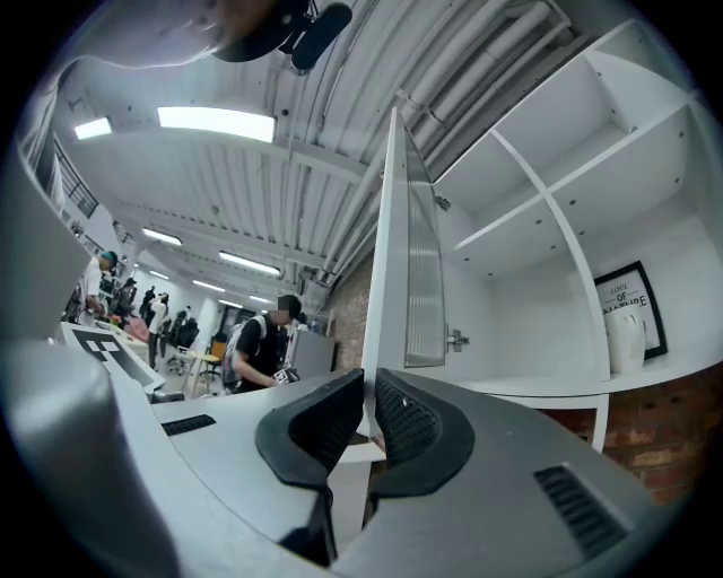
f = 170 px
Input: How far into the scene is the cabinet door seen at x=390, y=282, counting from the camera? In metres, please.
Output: About 0.13m
